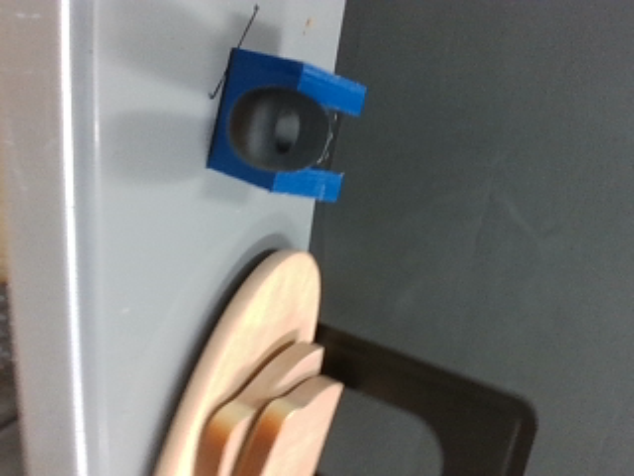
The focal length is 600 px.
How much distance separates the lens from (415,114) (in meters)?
0.479

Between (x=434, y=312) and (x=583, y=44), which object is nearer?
(x=583, y=44)

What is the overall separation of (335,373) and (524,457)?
0.117m

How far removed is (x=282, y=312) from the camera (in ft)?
1.047

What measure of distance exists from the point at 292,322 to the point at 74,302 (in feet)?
0.483

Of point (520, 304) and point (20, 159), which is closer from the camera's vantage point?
point (20, 159)

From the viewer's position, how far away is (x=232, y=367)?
284 millimetres

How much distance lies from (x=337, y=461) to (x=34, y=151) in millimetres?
488

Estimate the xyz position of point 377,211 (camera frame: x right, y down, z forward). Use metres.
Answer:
(0.043, -0.020, 0.510)

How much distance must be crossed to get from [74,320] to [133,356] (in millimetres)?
38

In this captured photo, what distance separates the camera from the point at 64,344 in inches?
8.39

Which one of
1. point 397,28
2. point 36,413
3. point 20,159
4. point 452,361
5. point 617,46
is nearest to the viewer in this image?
point 20,159

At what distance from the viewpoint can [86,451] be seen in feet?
0.770

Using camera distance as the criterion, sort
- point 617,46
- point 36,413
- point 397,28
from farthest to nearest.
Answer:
point 397,28
point 617,46
point 36,413

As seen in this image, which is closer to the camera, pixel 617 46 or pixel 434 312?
pixel 617 46

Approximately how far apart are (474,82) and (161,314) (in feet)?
1.008

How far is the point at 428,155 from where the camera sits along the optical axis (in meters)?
0.480

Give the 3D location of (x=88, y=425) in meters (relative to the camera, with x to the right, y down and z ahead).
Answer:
(-0.090, 0.072, 0.231)

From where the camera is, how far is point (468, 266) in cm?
48.7

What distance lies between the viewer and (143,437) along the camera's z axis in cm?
26.4

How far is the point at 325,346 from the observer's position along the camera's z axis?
0.382 m

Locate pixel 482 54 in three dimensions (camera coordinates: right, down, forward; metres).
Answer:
(0.114, -0.132, 0.447)

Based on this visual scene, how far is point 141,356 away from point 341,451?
0.390m
